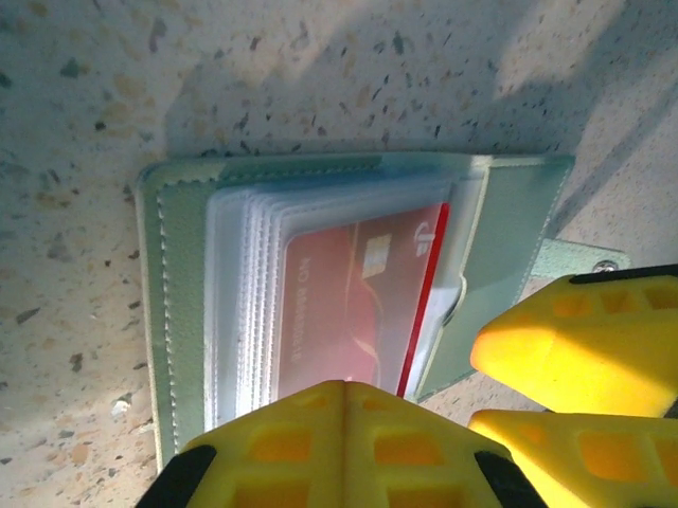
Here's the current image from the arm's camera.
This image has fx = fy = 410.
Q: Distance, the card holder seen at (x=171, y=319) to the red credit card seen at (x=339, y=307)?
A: 3.8 centimetres
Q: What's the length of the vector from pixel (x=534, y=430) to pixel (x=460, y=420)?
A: 16.2 centimetres
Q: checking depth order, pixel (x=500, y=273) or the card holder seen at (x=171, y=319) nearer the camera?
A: the card holder seen at (x=171, y=319)
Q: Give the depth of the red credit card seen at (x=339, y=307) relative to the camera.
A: 10.1 centimetres
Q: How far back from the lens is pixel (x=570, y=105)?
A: 16.0 centimetres
